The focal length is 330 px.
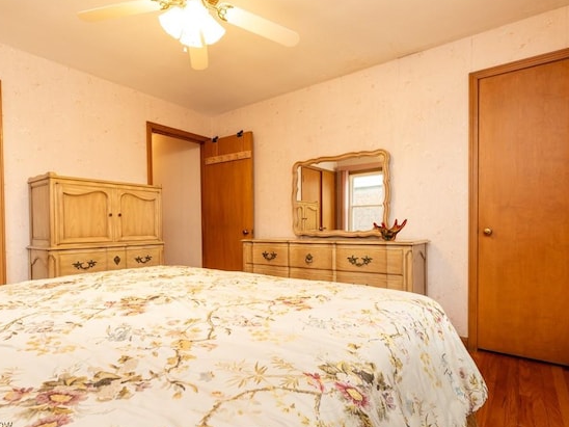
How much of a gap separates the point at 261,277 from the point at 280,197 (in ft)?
6.74

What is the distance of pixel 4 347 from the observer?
702 mm

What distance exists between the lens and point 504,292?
2361mm

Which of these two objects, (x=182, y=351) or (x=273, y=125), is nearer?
(x=182, y=351)

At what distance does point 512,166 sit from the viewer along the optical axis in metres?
2.33

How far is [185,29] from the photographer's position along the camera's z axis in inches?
69.0

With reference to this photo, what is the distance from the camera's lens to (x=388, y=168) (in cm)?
288

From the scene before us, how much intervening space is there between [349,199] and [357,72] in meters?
1.19

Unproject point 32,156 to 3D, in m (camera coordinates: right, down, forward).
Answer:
(-2.03, -0.46, 2.67)

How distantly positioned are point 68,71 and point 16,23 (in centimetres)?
62

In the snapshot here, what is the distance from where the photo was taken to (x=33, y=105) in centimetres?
268

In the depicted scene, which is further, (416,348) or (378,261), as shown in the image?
(378,261)

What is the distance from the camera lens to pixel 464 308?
252 centimetres

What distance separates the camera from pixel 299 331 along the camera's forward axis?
806 mm

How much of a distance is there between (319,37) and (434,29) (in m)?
0.84

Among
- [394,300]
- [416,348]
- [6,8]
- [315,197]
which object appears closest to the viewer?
[416,348]

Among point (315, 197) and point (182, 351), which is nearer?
point (182, 351)

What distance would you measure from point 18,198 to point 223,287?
2.26m

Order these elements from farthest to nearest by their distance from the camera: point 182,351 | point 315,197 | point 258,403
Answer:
point 315,197, point 182,351, point 258,403

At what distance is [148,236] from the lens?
9.96 ft

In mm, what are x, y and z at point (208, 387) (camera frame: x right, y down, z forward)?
(-129, 293, 557)

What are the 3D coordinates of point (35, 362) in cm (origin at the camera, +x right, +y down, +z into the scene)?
(-48, 29, 64)

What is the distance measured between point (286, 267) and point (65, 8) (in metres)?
2.46
